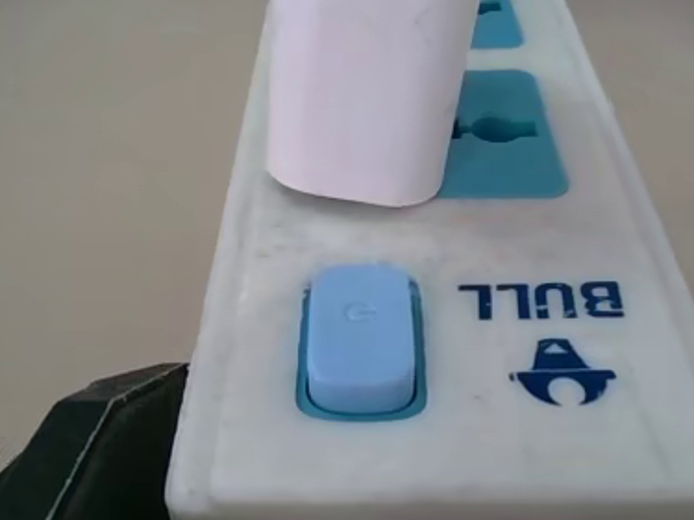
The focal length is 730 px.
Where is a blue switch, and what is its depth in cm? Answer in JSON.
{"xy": [363, 346], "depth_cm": 7.4}
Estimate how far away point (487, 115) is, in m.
0.10
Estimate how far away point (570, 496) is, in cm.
6.5
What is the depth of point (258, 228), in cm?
9.1
